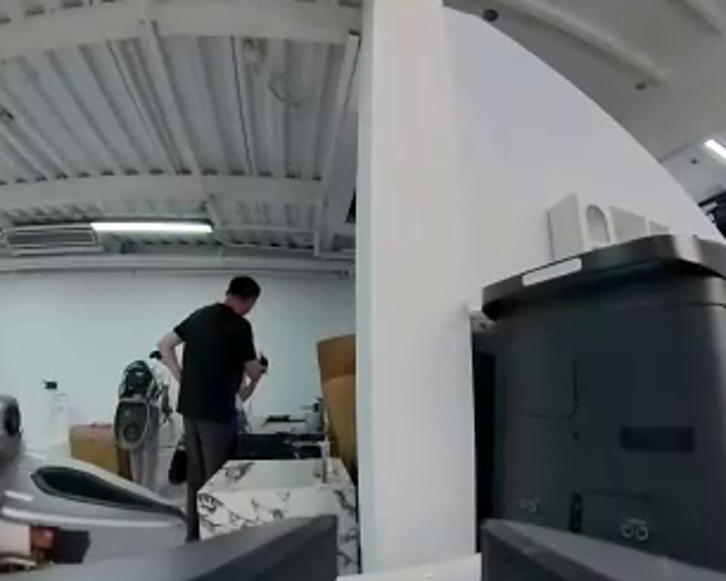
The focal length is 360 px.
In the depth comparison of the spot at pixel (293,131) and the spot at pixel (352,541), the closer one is the spot at pixel (352,541).
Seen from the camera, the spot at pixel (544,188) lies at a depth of 2.12 meters.
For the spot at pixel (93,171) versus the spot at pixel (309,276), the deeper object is the spot at pixel (309,276).
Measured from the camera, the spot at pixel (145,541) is 0.15 meters away.
